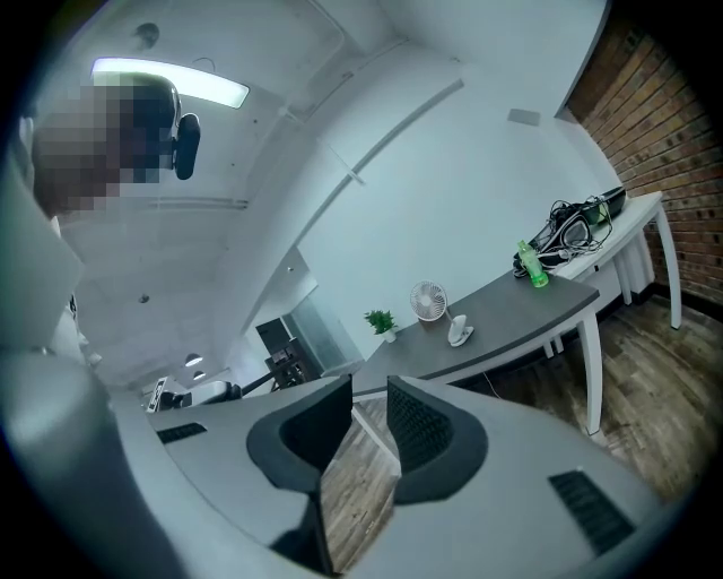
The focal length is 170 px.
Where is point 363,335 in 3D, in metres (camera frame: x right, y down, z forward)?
(-0.010, 0.442, 1.701)

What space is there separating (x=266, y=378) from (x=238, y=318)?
181.4 centimetres

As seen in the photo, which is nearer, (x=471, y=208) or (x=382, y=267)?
(x=471, y=208)

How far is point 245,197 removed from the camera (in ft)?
7.034

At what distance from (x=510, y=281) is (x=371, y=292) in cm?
107.9

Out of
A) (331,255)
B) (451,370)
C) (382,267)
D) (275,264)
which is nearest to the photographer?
(451,370)

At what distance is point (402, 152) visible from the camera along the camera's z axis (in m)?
1.132

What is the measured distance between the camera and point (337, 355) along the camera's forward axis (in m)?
4.646

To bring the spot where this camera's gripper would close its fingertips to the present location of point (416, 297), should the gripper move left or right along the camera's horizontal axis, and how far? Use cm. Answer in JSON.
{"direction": "right", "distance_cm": 20.9}

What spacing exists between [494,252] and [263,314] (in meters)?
5.337

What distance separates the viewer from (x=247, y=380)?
4.397 meters

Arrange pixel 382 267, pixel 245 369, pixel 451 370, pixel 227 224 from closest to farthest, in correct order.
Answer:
1. pixel 451 370
2. pixel 382 267
3. pixel 227 224
4. pixel 245 369

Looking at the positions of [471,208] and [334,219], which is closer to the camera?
[471,208]

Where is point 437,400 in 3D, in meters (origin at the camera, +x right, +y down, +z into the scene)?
(0.035, 0.052, 0.069)

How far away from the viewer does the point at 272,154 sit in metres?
1.690

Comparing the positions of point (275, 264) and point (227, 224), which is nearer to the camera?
point (275, 264)

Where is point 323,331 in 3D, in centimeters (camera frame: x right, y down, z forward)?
(-114.2, 113.0, 467.1)

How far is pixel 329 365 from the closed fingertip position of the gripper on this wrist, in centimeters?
538.4

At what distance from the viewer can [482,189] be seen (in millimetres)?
943

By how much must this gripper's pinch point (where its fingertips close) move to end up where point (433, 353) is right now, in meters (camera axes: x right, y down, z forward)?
(0.316, 0.223, 0.606)

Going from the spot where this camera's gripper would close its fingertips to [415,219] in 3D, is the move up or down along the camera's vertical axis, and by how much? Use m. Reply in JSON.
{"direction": "up", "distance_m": 0.606}

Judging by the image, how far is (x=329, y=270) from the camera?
1.735 metres

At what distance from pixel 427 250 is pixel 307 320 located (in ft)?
14.433

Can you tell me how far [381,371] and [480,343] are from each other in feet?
1.729

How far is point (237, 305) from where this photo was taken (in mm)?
3035

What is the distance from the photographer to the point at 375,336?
1631 mm

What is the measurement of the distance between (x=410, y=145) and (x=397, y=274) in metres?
1.070
